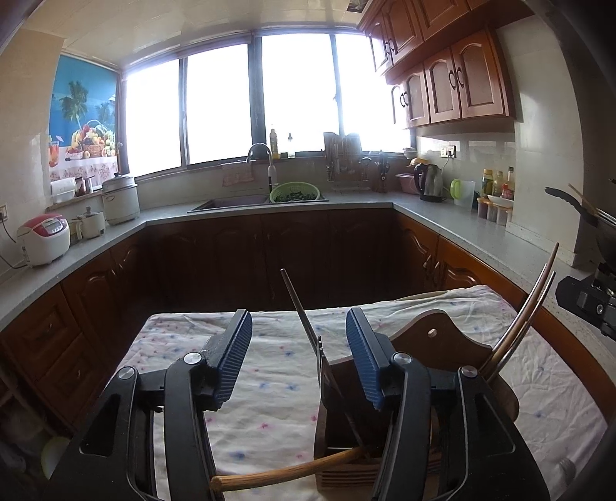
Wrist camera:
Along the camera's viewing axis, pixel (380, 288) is 135.9 cm out.
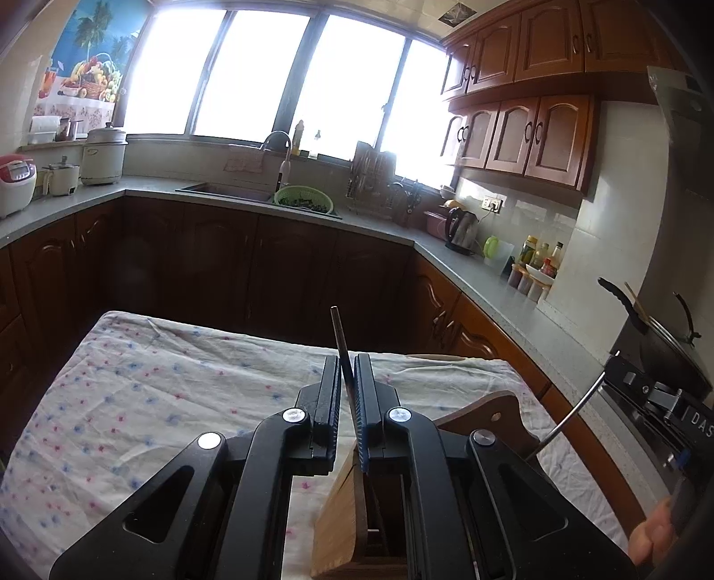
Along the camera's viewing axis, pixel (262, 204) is 111.9 cm out.
